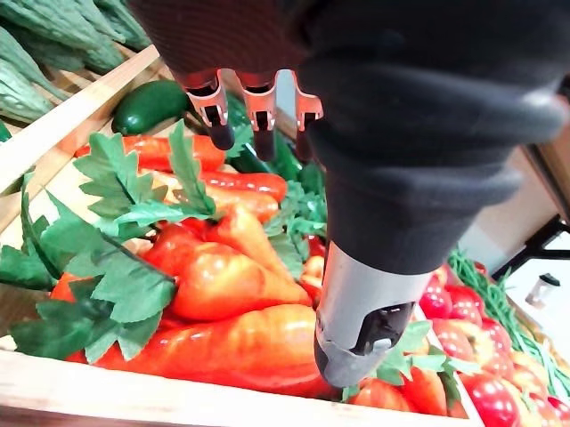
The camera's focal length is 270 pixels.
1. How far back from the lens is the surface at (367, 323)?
3.1 in
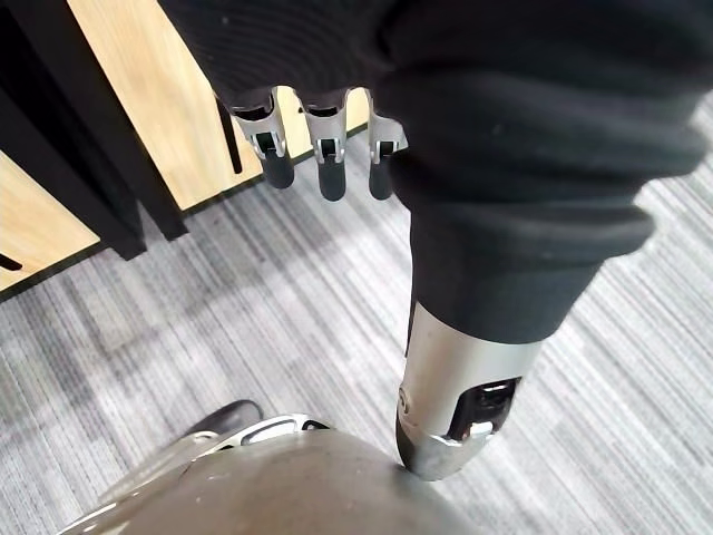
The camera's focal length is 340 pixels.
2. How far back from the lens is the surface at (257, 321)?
25.0 in
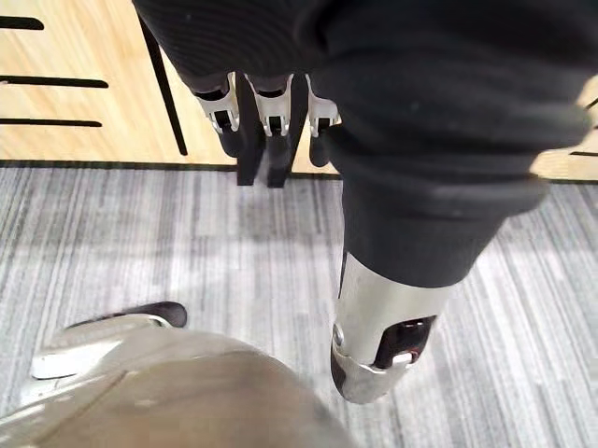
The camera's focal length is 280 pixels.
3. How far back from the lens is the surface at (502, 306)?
29.1 in
